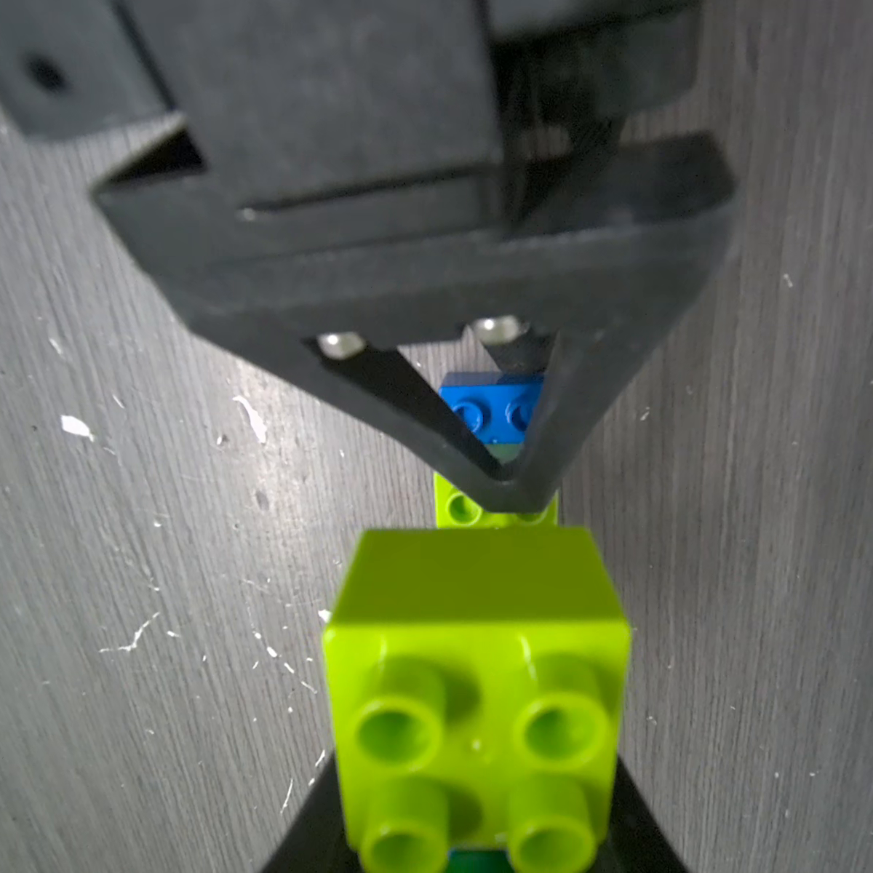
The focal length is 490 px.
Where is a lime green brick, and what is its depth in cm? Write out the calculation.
Position in the image: (477, 634)
Edges: (331, 699), (622, 699)
Span in the image = 622 - 331 = 291 px
Actual span ≈ 3.5 cm
Distance from the camera = focal length * actual span / span in the image = 490 * 3.5 / 291 = 5.9 cm
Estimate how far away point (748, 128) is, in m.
0.131
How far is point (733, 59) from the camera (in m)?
0.127
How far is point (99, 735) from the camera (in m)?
0.204
